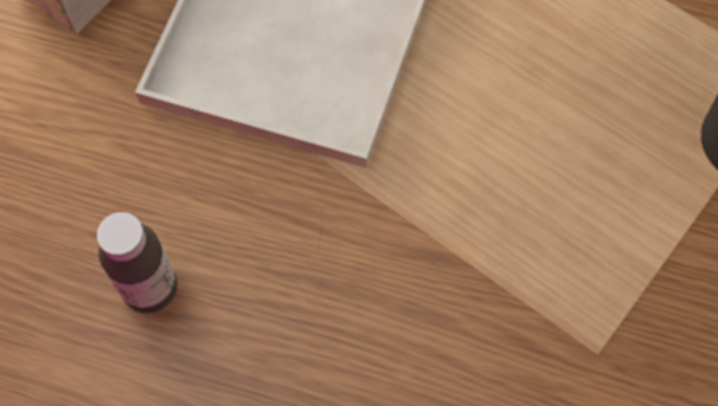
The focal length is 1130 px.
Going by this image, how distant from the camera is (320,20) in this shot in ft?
3.08

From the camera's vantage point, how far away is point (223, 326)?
2.748ft

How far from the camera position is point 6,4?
95.7 centimetres

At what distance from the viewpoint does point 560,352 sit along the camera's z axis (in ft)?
2.70

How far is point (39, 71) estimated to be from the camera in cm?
92.9

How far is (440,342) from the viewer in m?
0.83
